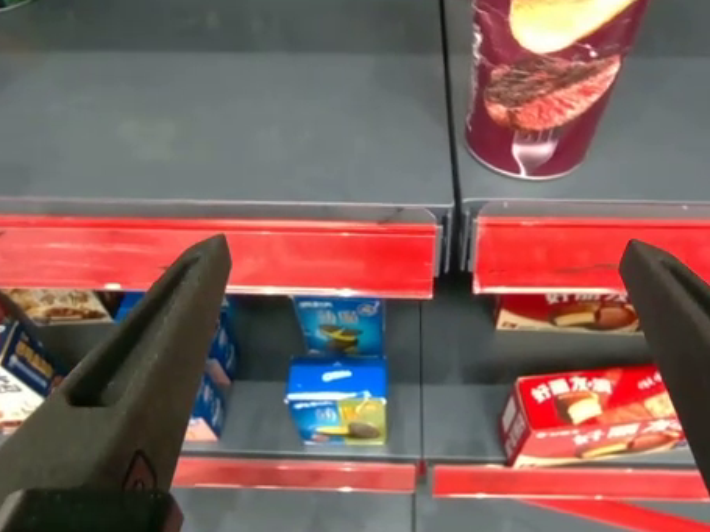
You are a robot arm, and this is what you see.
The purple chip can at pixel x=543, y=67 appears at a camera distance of 210 mm.
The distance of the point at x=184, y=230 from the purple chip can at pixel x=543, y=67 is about 183 mm.
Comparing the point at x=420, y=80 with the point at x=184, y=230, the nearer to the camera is the point at x=184, y=230.
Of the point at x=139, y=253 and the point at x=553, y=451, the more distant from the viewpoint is the point at x=553, y=451.
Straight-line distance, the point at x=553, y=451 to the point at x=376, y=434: 186 mm.
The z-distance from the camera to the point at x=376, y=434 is 548 mm.
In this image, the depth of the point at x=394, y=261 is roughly 253 mm.
